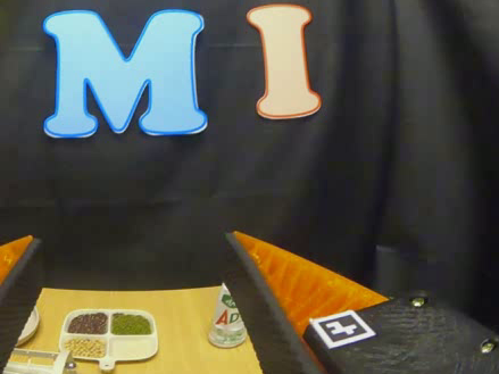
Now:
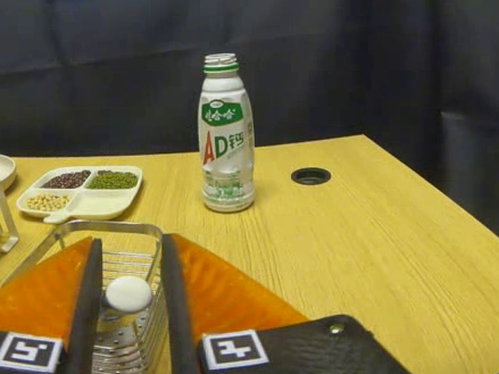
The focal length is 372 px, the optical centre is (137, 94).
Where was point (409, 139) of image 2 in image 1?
[343, 266]
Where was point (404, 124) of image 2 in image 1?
[340, 256]
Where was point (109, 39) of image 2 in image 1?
[105, 187]
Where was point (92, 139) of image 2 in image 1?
[79, 270]
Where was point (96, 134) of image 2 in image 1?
[82, 267]
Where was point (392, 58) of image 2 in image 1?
[344, 206]
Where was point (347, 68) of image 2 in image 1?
[305, 215]
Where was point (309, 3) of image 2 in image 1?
[285, 163]
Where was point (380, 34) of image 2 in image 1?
[337, 186]
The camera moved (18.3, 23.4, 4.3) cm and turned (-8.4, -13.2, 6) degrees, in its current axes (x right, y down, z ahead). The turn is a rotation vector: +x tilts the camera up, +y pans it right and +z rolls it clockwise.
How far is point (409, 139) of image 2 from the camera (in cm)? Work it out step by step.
In image 1: (343, 266)
Lens distortion: too large to triangulate
Depth by eye ≈ 64.3 cm
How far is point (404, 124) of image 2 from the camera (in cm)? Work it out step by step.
In image 1: (340, 256)
Lens distortion: too large to triangulate
Depth by eye ≈ 64.7 cm
